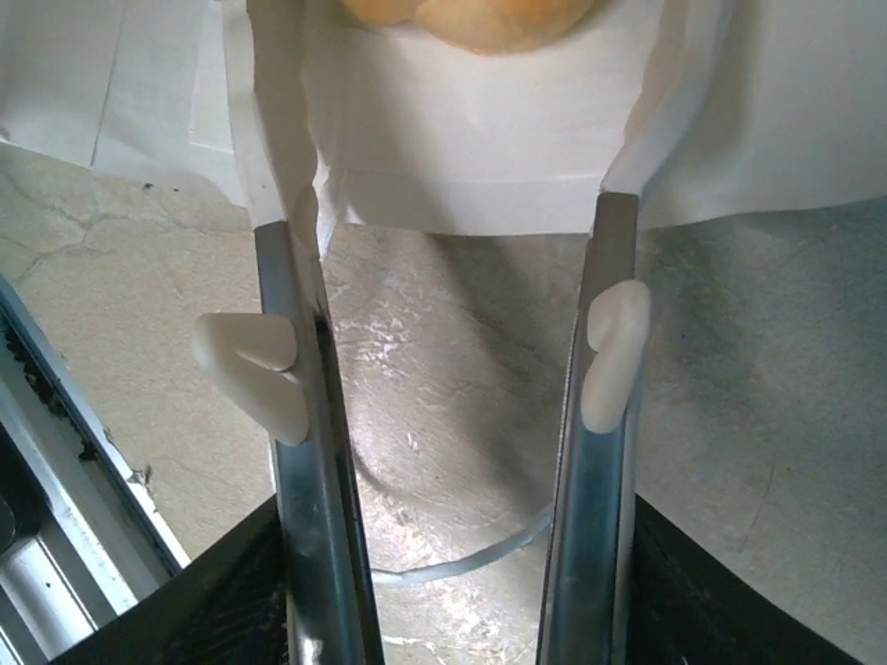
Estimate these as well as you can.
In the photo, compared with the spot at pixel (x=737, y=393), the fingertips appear lower.
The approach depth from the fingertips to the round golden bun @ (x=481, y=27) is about 8.4cm.
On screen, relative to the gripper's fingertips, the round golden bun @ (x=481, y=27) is higher.
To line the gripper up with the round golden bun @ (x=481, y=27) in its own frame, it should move 0.7cm right and 7.8cm up.
